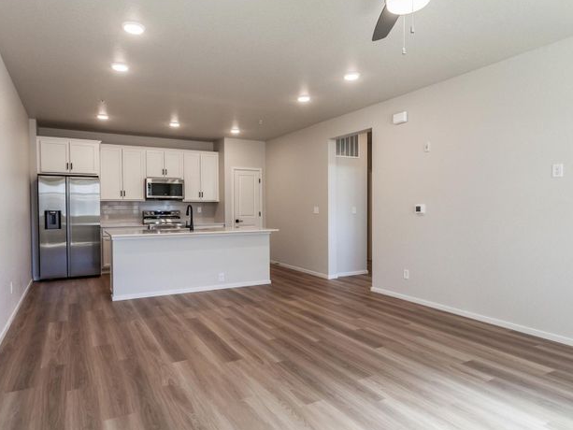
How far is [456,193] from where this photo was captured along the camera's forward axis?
4.16 m

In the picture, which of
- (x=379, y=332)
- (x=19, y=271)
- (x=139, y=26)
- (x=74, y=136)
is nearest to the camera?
(x=139, y=26)

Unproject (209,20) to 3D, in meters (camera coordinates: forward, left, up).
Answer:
(2.84, 0.61, 1.53)

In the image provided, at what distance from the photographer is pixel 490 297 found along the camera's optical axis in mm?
3816

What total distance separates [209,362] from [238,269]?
9.19 feet

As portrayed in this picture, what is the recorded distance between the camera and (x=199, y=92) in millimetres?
4524

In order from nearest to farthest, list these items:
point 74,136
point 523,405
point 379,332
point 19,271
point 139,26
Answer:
point 523,405 → point 139,26 → point 379,332 → point 19,271 → point 74,136

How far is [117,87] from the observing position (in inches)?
167

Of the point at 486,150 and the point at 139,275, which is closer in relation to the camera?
the point at 486,150

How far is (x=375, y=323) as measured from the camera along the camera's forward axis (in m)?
3.69

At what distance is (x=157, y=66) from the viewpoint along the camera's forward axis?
370 centimetres

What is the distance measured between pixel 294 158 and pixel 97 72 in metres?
3.92

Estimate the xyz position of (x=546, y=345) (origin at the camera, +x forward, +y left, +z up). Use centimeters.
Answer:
(320, -225, -115)

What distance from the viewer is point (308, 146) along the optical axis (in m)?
6.61

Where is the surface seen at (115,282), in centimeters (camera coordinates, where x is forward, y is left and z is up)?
(443, 226, -90)

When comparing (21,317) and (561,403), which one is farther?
(21,317)

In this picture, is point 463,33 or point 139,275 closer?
point 463,33

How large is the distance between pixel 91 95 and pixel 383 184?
4.11 metres

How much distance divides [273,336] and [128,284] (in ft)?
7.76

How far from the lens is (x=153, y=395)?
211 cm

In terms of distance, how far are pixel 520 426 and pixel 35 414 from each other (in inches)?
106

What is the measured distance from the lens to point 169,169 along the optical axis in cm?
712

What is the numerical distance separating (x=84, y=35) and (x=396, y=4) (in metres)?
2.51
